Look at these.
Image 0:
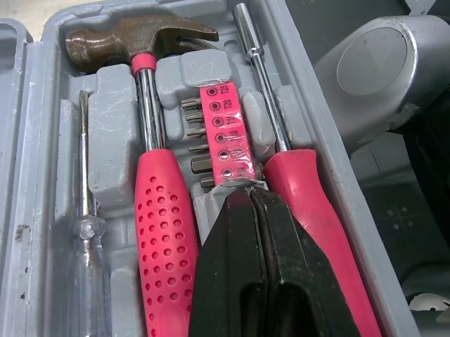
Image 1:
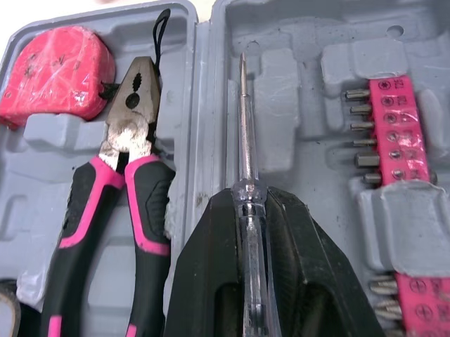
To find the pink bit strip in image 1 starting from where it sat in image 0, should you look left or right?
Right.

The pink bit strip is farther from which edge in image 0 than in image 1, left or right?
Right.

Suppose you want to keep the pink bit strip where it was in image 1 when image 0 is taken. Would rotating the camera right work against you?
Yes.

